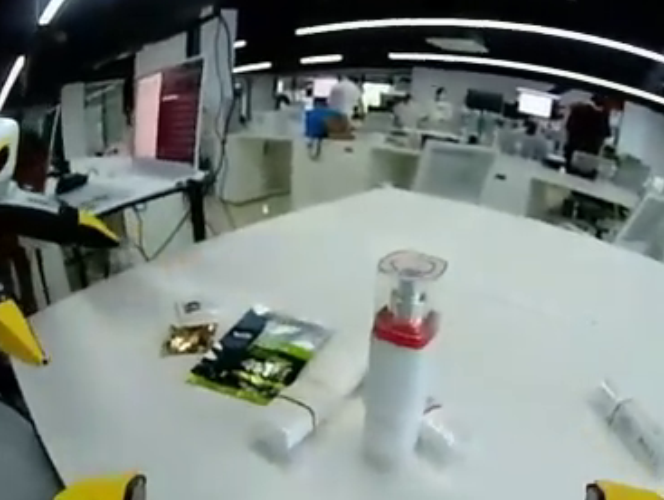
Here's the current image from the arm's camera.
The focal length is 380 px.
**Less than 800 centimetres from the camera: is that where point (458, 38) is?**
Yes

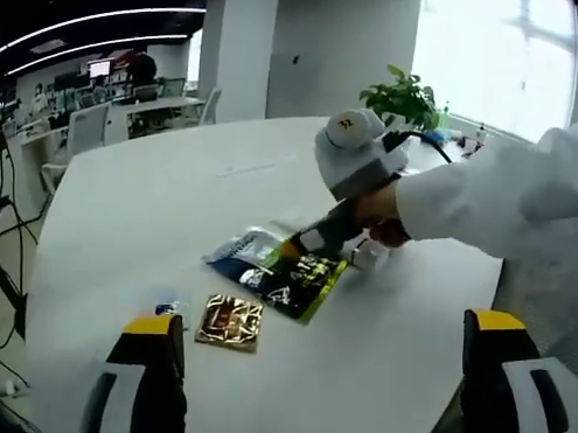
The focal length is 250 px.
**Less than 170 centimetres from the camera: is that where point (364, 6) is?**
No

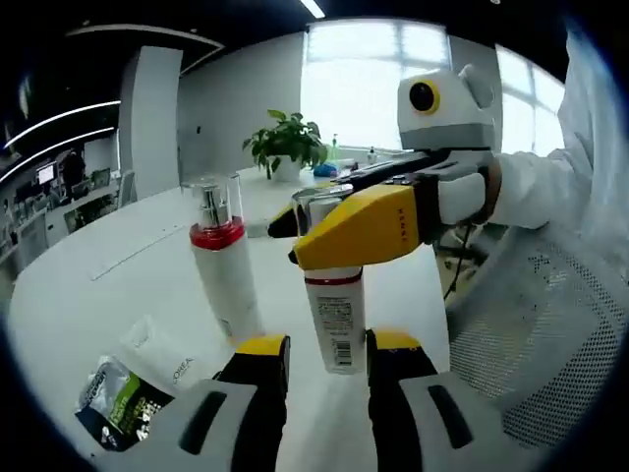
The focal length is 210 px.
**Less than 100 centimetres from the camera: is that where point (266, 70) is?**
No

